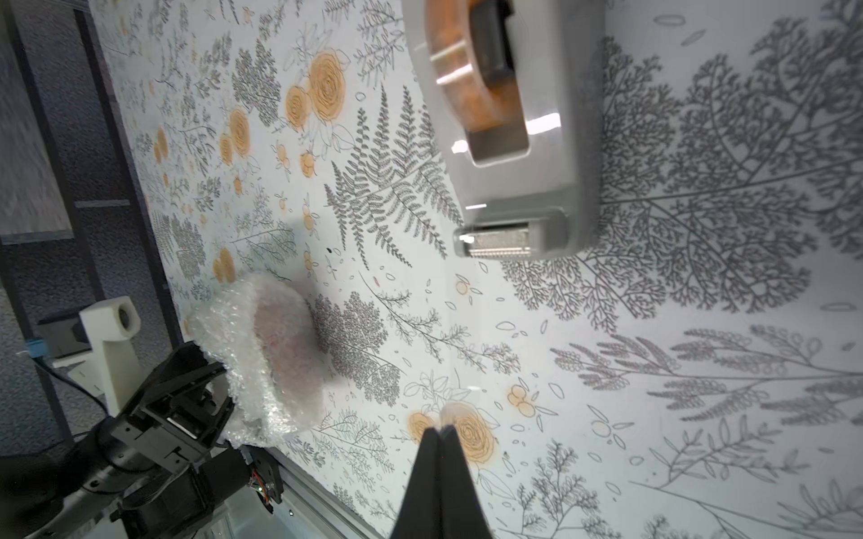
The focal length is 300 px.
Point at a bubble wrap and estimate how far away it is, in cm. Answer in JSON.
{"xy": [253, 328], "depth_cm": 22.7}
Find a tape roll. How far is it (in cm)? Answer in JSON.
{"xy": [483, 107], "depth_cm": 10.3}
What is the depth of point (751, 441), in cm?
11.2
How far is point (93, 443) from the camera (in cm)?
24.8
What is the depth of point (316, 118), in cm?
22.1
